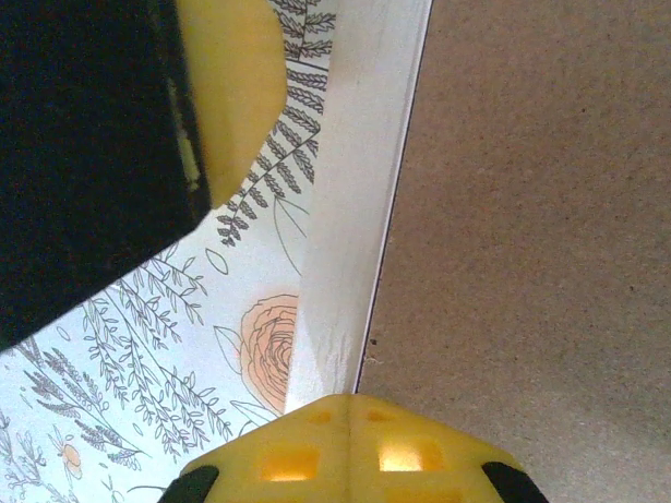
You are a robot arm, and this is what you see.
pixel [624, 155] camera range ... 7cm.
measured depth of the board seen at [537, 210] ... 8cm.
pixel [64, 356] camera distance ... 17cm.
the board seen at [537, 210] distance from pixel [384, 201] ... 3cm.
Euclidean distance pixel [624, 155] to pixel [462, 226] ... 3cm.
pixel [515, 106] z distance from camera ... 8cm.
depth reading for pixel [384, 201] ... 9cm.
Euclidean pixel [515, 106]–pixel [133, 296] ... 12cm.
